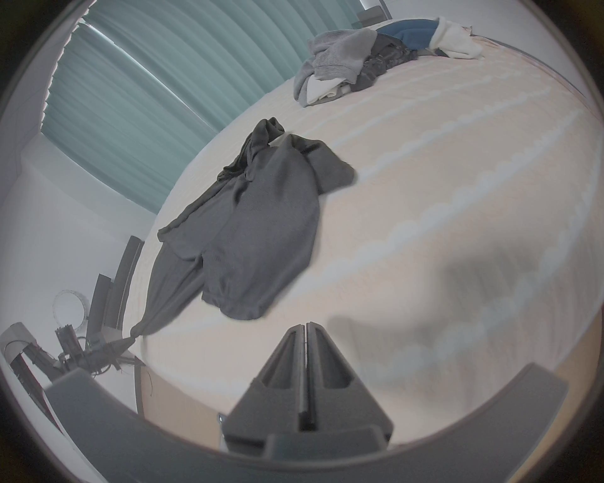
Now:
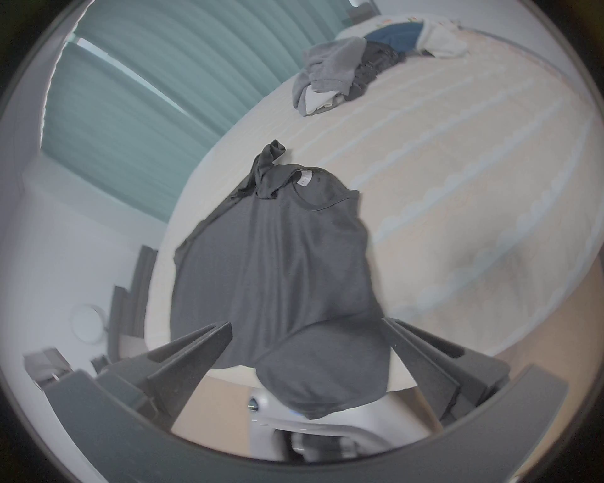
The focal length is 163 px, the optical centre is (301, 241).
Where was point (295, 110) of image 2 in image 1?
[295, 102]
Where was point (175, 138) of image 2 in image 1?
[174, 129]
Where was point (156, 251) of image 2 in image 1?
[143, 242]
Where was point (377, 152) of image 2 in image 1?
[389, 141]
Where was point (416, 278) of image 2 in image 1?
[443, 313]
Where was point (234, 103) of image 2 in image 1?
[236, 98]
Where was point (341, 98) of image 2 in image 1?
[346, 88]
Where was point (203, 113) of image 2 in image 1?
[204, 105]
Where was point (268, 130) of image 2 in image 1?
hidden
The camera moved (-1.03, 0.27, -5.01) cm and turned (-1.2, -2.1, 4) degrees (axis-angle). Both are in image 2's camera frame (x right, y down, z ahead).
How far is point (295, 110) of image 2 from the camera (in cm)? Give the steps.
Match in image 1: (295, 102)
Lens distortion: too large to triangulate
Estimated depth ≈ 40.6 cm
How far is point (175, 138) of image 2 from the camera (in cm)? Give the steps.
Match in image 1: (174, 129)
Lens distortion: too large to triangulate
Estimated depth ≈ 119.1 cm
